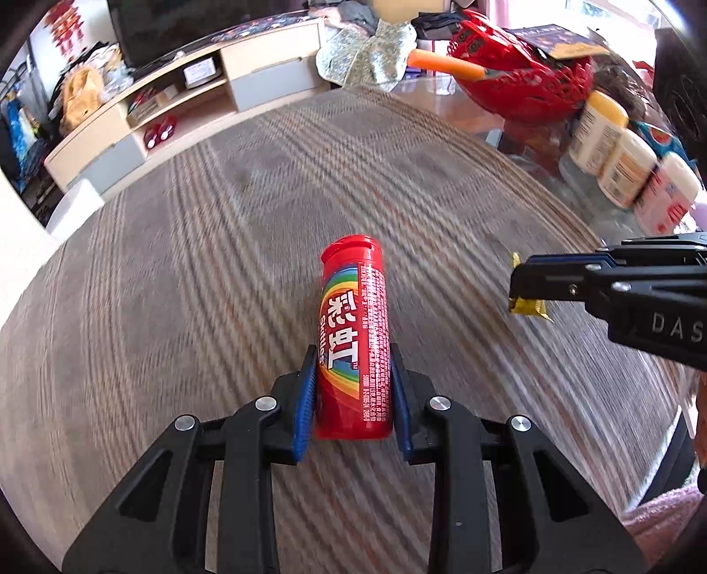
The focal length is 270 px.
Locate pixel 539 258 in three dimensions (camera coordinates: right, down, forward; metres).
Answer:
(0.095, -0.013, 0.116)

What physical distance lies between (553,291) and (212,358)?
0.582 feet

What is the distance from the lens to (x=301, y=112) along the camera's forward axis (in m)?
0.27

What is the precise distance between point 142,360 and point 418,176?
0.24 meters

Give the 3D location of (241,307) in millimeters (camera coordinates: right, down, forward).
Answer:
(-65, 13, 148)

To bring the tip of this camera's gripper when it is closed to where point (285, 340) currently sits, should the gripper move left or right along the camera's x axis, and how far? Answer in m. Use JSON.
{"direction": "left", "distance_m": 0.035}

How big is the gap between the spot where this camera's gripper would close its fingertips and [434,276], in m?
0.06

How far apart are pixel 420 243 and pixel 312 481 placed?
14.5 centimetres

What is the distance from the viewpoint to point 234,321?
14.3 cm

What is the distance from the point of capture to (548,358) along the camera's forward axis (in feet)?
0.39

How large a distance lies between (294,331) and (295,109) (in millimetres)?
285

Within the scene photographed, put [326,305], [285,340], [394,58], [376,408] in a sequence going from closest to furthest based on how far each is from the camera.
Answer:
[376,408]
[326,305]
[285,340]
[394,58]

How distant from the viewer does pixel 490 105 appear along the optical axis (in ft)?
0.83

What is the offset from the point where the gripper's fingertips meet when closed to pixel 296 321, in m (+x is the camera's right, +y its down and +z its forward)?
(-0.030, -0.015, 0.012)

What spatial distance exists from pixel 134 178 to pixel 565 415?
61.59 inches

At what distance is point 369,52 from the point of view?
95.8cm

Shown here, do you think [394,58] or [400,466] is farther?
[394,58]

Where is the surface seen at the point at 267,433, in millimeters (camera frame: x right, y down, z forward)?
(-25, 43, 68)

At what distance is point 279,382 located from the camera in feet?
0.30

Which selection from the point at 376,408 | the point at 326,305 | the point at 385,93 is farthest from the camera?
the point at 385,93

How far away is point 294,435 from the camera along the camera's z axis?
0.224ft

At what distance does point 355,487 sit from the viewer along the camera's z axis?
0.322ft

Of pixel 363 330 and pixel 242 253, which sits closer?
pixel 363 330

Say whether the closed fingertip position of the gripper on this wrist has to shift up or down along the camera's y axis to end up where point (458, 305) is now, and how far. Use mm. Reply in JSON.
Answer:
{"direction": "up", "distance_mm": 23}

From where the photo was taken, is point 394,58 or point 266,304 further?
point 394,58

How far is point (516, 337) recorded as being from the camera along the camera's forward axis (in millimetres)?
129

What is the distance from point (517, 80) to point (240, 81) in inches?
47.45
